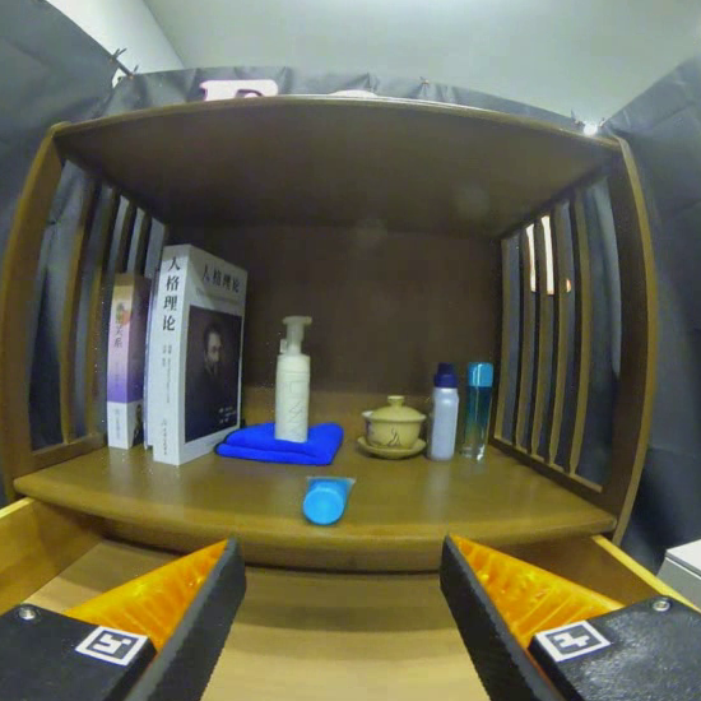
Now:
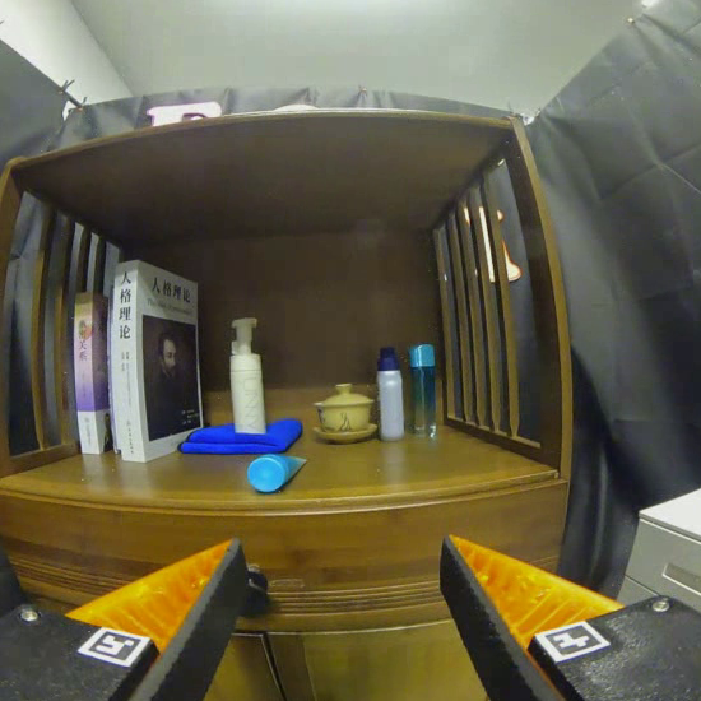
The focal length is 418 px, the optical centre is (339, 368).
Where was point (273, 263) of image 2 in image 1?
[331, 256]
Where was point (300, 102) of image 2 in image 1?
[359, 88]
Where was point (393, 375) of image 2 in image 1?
[449, 393]
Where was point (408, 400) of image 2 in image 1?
[461, 420]
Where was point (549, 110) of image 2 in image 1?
[615, 122]
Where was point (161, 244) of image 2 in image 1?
[211, 224]
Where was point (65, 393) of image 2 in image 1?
[96, 380]
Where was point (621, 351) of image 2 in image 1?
[663, 377]
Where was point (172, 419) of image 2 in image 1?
[210, 419]
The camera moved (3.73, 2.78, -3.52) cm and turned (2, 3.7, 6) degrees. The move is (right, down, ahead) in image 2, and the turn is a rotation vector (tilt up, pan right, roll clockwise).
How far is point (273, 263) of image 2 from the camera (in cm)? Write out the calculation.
Same point in image 1: (331, 256)
Lens distortion: too large to triangulate
Estimated depth ≈ 67.7 cm
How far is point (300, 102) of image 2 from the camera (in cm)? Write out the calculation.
Same point in image 1: (359, 88)
Lens distortion: too large to triangulate
Estimated depth ≈ 144.5 cm
